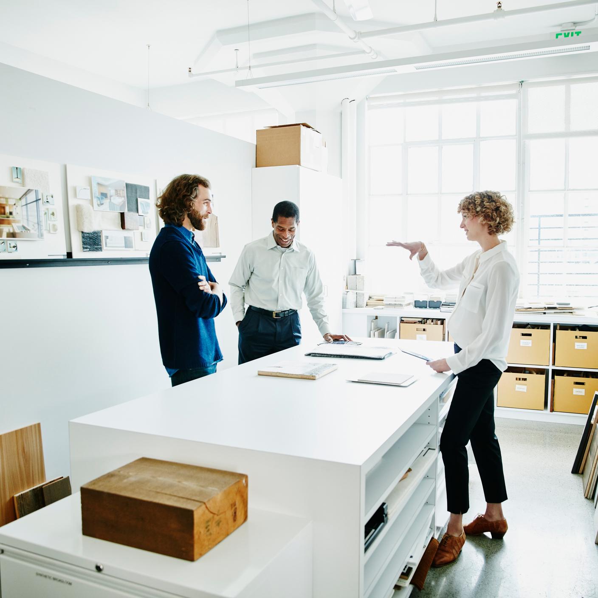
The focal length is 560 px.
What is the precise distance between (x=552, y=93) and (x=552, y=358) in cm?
272

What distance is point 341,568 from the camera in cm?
148

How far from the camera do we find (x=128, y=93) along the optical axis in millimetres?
7469

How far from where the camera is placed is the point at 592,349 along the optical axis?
16.2ft

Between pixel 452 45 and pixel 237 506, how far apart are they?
19.0ft

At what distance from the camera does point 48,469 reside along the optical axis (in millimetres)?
3164

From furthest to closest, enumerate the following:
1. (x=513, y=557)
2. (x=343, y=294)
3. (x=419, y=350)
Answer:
(x=343, y=294)
(x=419, y=350)
(x=513, y=557)

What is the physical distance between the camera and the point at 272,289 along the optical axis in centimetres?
337

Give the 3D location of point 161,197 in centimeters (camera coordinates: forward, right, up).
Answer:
(269, -65, 48)

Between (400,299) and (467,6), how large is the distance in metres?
2.77

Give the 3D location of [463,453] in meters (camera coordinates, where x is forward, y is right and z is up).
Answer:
(2.53, 0.74, -0.69)

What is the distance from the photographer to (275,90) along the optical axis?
5945mm

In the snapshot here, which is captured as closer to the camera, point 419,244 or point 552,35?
point 419,244

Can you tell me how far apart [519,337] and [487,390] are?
2902mm

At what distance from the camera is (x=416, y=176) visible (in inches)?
251

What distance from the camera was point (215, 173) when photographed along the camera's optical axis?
4633 mm

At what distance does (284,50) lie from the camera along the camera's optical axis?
5875mm

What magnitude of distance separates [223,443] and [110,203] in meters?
2.38

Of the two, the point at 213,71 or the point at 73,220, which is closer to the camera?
the point at 73,220

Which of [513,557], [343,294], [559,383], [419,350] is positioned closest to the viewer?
[513,557]

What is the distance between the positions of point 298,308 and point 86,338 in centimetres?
129

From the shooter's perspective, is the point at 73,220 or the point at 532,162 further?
the point at 532,162

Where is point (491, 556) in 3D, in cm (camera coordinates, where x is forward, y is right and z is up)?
(269, 92, -123)
